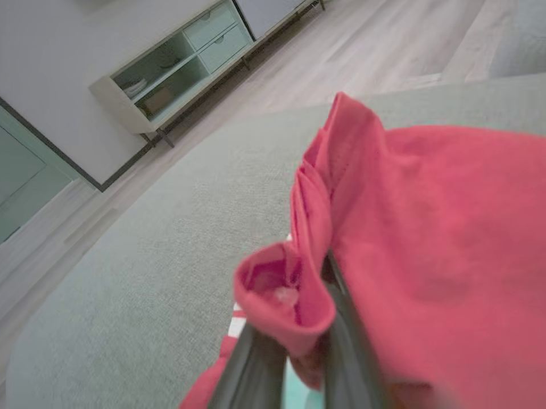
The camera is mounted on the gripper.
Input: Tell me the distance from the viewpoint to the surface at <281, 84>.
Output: The surface at <281, 84> sits about 1.75 m away.
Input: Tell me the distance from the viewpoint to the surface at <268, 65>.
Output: The surface at <268, 65> sits about 2.25 m away.
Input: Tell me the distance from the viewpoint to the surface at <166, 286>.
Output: The surface at <166, 286> sits about 0.24 m away.
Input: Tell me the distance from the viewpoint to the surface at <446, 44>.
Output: The surface at <446, 44> sits about 1.06 m away.
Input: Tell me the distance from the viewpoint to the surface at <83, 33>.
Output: The surface at <83, 33> sits about 1.81 m away.
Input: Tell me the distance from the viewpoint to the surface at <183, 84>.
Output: The surface at <183, 84> sits about 2.13 m away.
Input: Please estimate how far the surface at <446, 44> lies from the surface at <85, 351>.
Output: Around 1.39 m, point to point.
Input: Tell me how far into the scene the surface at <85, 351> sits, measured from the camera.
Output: That's 0.25 m.
